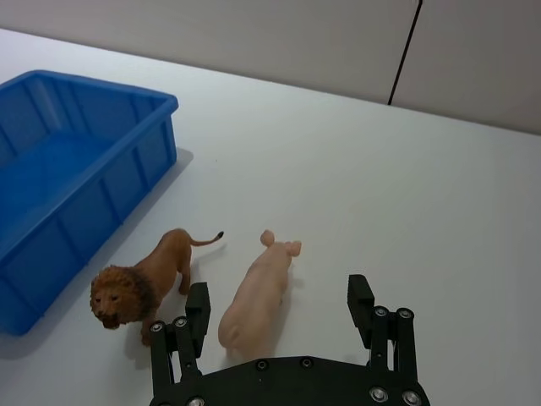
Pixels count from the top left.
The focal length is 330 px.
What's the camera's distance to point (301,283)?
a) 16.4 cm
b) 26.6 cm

b) 26.6 cm

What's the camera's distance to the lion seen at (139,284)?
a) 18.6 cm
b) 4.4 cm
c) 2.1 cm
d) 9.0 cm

a) 18.6 cm

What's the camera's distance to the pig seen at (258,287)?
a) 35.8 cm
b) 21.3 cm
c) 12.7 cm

b) 21.3 cm

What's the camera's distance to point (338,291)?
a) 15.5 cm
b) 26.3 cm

b) 26.3 cm

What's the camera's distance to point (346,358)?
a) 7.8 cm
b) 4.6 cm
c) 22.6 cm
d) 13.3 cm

c) 22.6 cm

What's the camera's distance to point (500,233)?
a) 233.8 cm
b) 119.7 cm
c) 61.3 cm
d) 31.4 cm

d) 31.4 cm

